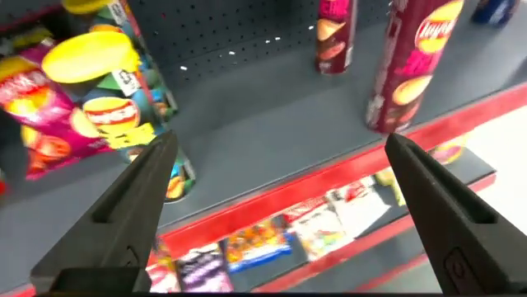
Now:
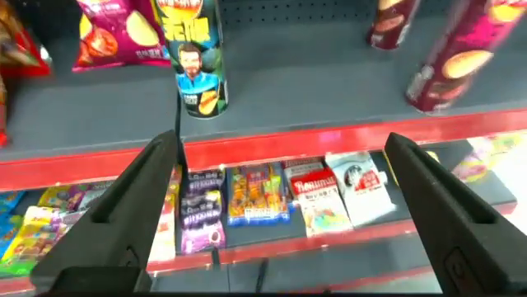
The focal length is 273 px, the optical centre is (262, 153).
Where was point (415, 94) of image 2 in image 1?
[374, 121]
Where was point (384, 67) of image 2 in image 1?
[338, 94]
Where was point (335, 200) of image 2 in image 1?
[329, 217]
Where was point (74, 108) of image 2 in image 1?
[37, 225]
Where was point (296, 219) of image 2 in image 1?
[296, 247]
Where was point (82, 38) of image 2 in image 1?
[28, 146]
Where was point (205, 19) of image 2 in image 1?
[146, 124]
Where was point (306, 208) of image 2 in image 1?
[303, 234]
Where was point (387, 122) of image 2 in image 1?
[354, 157]
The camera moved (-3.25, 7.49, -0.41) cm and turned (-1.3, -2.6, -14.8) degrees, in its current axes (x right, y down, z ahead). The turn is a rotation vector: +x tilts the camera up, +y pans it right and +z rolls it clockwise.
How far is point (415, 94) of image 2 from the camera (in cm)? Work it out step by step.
Match in image 1: (374, 121)
Lens distortion: small
Without the rotation = (374, 121) rotated by (1.3, 2.6, 14.8) degrees = (394, 146)
Parallax in y = 146 − 94 = 52 px
Pixels from centre = 146 − 153 = -7 px
Depth = (focal length × move down − pixels from centre × move ahead) ÷ parallax = (273 × 7.49 − (-7) × (-0.41)) ÷ 52 = (2044.77 − 2.87) ÷ 52 = 2041.9 ÷ 52 = 39.3 cm
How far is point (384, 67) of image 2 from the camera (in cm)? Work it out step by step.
Match in image 1: (338, 94)
Lens distortion: small
Without the rotation = (338, 94) rotated by (1.3, 2.6, 14.8) degrees = (365, 110)
Parallax in y = 110 − 67 = 43 px
Pixels from centre = 110 − 153 = -43 px
Depth = (focal length × move down − pixels from centre × move ahead) ÷ parallax = (273 × 7.49 − (-43) × (-0.41)) ÷ 43 = (2044.77 − 17.63) ÷ 43 = 2027.14 ÷ 43 = 47.1 cm
